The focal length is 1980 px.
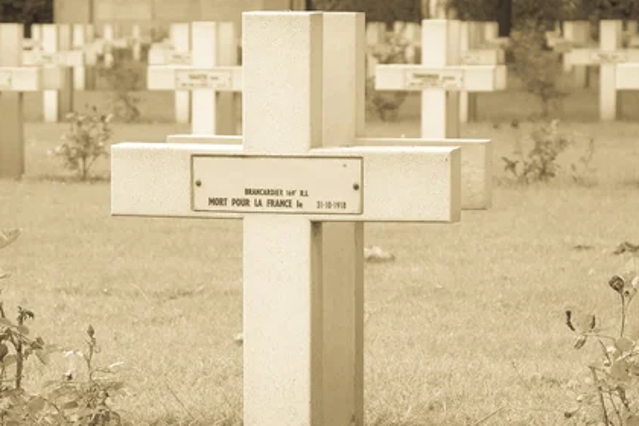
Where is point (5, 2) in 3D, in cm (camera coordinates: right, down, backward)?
(-610, -409, -3851)

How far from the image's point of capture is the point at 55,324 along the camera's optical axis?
7.05 metres

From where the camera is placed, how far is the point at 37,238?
9852mm

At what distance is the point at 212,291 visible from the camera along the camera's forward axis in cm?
802

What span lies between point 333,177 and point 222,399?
1342mm

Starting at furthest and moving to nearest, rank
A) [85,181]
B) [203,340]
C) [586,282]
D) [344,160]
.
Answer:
[85,181] > [586,282] > [203,340] > [344,160]

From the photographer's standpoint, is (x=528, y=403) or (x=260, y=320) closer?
(x=260, y=320)

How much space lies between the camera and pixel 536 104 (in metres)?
22.6

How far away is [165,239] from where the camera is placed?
9808 millimetres

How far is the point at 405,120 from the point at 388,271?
11.1 meters

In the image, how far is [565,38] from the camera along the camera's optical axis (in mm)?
24386

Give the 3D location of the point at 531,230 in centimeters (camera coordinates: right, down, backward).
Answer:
(108, 9, -1010)

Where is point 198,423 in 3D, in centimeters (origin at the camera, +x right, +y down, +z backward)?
(-32, 55, -518)

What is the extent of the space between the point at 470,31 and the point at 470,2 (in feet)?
54.2

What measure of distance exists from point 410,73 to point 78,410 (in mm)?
8761

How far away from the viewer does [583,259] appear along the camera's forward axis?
8959 mm

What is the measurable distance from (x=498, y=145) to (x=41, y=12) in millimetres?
24731

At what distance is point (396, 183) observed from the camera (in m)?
4.33

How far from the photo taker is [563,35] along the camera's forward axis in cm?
2611

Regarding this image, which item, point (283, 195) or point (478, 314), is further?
point (478, 314)

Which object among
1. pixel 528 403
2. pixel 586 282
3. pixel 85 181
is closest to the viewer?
pixel 528 403

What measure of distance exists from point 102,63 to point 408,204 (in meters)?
22.0

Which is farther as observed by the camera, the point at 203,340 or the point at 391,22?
the point at 391,22
